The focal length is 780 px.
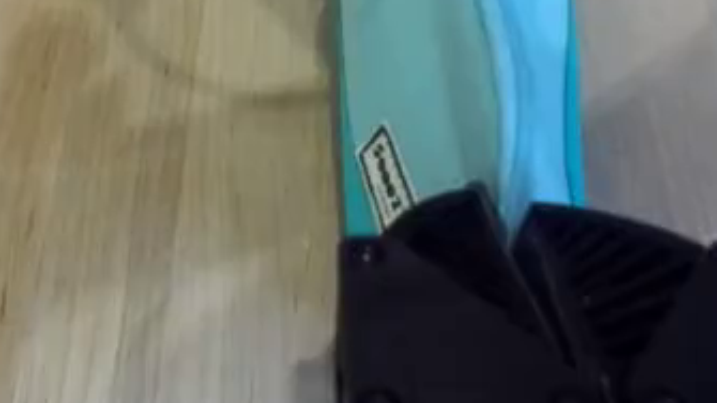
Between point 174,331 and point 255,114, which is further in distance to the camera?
point 255,114

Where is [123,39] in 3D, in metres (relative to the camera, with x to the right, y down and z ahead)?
(-0.096, -0.066, 0.311)

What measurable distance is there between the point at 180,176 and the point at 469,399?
19.9 centimetres

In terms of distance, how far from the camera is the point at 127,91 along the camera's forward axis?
0.302m

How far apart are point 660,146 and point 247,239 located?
164 mm

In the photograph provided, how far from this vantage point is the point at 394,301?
0.129 m

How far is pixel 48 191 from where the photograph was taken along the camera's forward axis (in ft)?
0.922

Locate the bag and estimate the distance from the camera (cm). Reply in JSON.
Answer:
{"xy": [454, 26], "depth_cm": 20.3}

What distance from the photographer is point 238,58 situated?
0.312 metres

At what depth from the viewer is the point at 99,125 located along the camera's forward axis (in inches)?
11.59

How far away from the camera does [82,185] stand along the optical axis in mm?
283

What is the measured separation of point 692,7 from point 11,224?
0.293 m

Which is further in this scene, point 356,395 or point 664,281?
point 664,281

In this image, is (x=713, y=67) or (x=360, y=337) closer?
(x=360, y=337)

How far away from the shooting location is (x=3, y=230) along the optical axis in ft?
0.897

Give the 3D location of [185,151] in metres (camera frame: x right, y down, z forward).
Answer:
(-0.066, -0.019, 0.292)

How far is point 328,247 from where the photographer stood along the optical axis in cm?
28.0

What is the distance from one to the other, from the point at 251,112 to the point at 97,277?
3.32 inches
